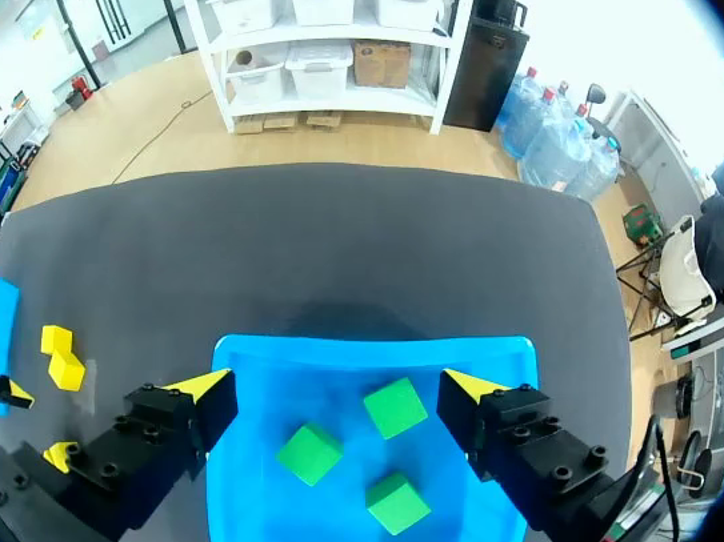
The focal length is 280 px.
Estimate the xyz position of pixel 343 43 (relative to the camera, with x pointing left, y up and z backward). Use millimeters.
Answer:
(75, 1125, -1050)

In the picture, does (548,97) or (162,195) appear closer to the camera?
(162,195)

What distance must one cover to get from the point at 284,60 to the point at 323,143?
46.5cm

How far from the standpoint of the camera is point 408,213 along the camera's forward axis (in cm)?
24.5

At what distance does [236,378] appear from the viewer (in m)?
0.13

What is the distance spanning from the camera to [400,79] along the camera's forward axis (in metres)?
1.16

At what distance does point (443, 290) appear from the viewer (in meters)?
0.22

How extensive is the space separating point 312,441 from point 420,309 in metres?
0.12

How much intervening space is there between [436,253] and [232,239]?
17.6 centimetres

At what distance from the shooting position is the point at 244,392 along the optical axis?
14.6 centimetres

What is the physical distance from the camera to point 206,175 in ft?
0.84

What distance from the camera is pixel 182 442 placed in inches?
2.25

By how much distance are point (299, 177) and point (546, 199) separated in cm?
27.3

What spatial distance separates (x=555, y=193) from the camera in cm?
27.3

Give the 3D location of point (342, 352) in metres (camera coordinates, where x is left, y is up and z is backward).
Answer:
(0.009, -0.037, -0.125)

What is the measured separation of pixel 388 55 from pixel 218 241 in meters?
1.31

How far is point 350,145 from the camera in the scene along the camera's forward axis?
48.48 inches

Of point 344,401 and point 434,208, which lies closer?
point 344,401

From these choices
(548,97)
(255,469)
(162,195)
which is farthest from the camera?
(548,97)

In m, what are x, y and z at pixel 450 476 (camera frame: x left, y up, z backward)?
(-0.066, -0.149, -0.158)

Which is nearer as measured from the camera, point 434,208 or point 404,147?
point 434,208

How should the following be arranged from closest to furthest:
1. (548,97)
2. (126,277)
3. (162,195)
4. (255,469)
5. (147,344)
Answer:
(255,469), (147,344), (126,277), (162,195), (548,97)

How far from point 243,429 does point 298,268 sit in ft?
0.42
